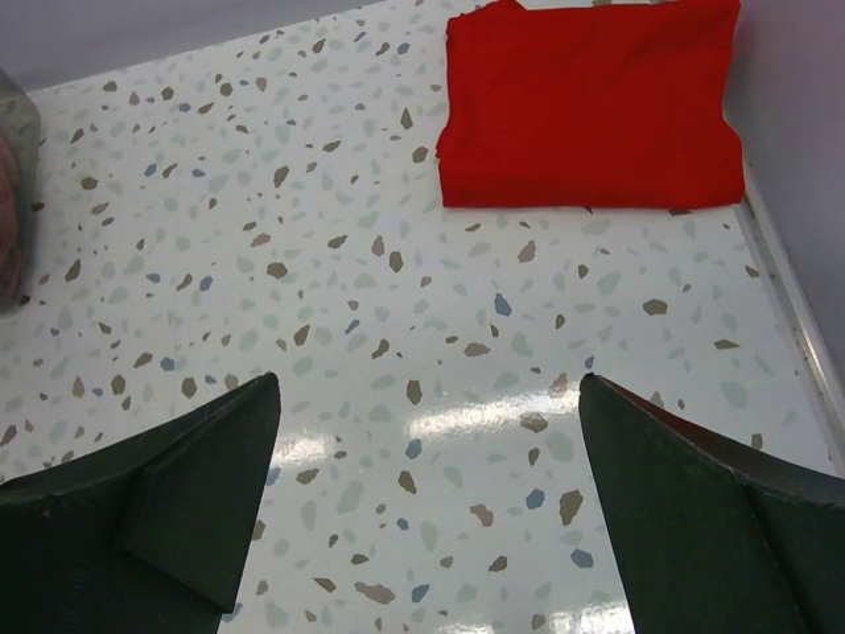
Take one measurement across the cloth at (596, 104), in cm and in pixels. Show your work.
Actual size ≈ 23.4 cm
Endpoints: (450, 104), (721, 104)
Size in pixels = 721 - 450 = 271 px
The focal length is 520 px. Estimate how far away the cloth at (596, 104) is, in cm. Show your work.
Distance = focal length · actual size / size in pixels = 520 · 23.4 / 271 = 44.9 cm
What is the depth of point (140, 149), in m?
0.551
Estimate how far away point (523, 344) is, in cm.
42.5
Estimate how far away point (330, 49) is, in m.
0.554
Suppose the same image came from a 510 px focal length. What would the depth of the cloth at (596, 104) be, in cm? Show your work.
Distance = focal length · actual size / size in pixels = 510 · 23.4 / 271 = 44.0 cm
